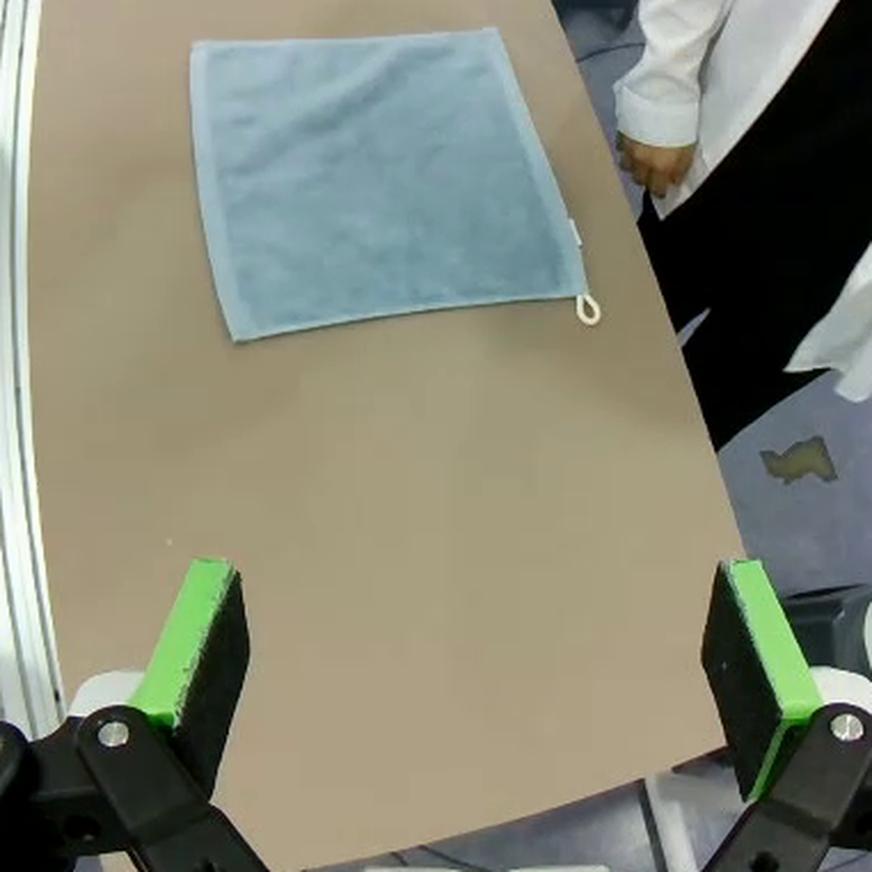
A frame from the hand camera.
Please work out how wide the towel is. 35.1 cm
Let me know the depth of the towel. 78.5 cm
